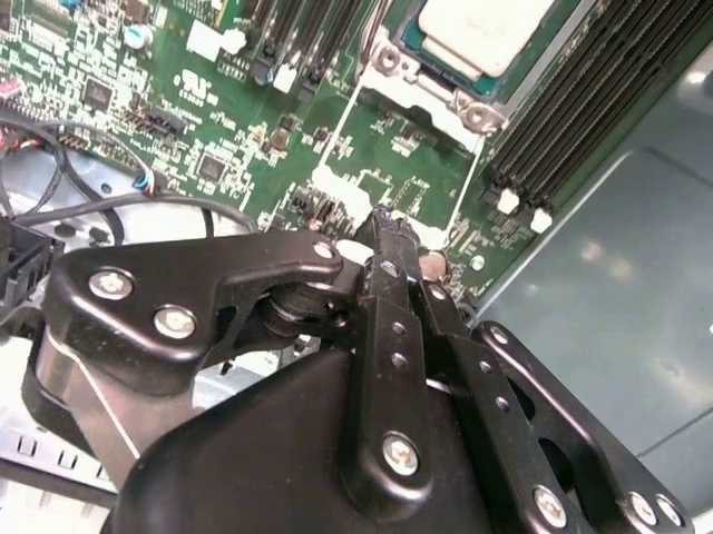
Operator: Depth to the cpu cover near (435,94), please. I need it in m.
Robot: 0.190 m
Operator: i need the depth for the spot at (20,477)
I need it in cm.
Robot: 21.9 cm
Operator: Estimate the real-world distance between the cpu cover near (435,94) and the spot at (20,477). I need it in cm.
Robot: 27.3 cm
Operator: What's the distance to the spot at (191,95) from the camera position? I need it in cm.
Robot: 19.9 cm
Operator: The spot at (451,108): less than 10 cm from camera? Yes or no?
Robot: no
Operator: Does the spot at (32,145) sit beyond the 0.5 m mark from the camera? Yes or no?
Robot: no
